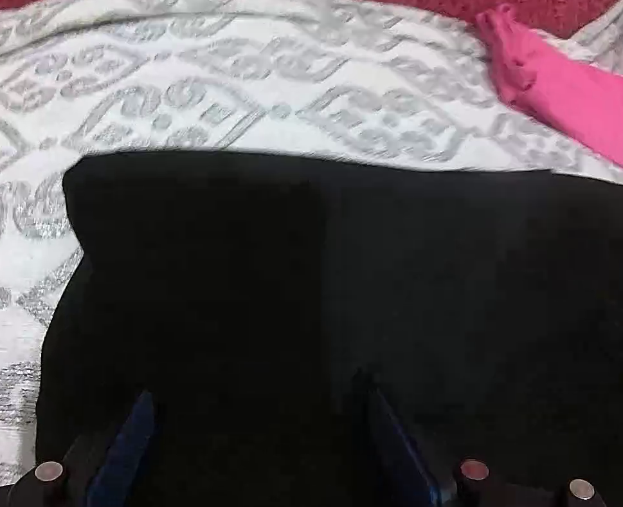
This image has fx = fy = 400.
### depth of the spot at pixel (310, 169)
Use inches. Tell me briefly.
The spot at pixel (310, 169) sits 6.8 in from the camera.

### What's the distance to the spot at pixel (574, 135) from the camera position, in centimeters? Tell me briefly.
Along the camera's viewing axis, the spot at pixel (574, 135) is 30.1 cm out.

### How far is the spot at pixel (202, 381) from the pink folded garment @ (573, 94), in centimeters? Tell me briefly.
Going straight from the spot at pixel (202, 381) to the pink folded garment @ (573, 94) covers 42.4 cm.

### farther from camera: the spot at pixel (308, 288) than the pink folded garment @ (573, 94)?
nope

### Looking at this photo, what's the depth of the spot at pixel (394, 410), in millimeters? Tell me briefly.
Relative to the camera, the spot at pixel (394, 410) sits at a depth of 98 mm.

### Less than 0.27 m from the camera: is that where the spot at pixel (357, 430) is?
yep

